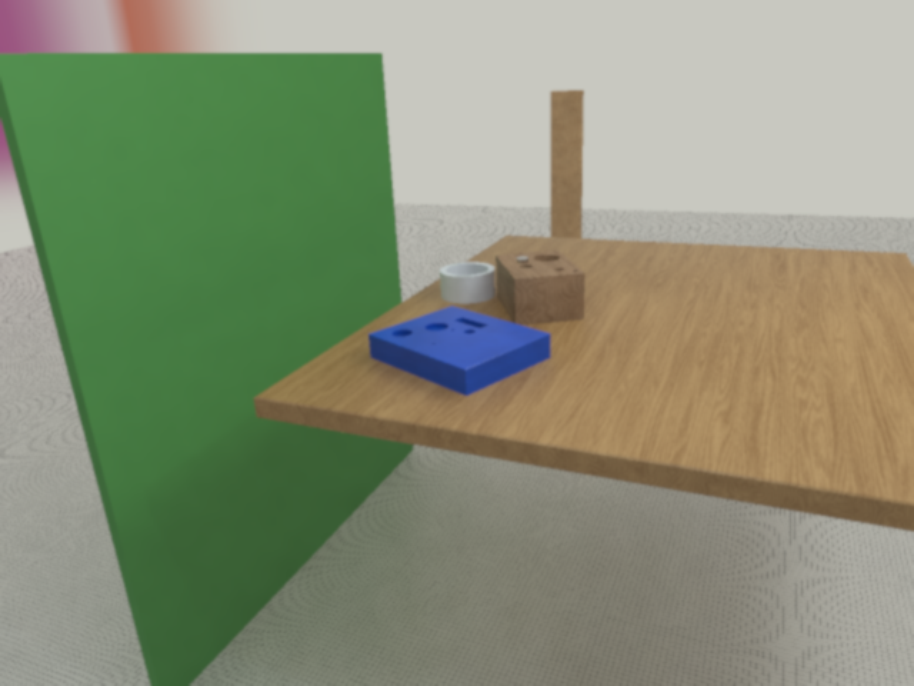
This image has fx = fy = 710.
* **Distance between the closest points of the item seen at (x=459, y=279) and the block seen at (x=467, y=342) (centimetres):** 12
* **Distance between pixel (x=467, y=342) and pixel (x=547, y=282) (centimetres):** 21
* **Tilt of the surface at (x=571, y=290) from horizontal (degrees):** 90
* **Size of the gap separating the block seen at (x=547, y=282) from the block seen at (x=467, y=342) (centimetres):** 7
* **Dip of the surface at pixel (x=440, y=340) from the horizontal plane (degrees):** 0
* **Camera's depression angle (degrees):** 21
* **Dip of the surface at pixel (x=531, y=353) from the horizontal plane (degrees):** 90
